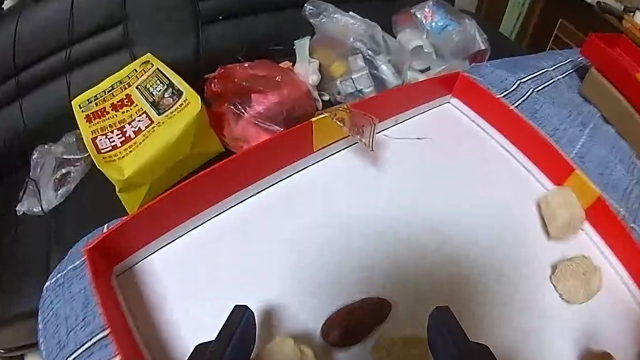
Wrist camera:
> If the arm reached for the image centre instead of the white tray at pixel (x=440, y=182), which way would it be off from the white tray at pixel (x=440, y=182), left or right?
Left.
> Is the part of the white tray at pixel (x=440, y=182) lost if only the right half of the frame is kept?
No.
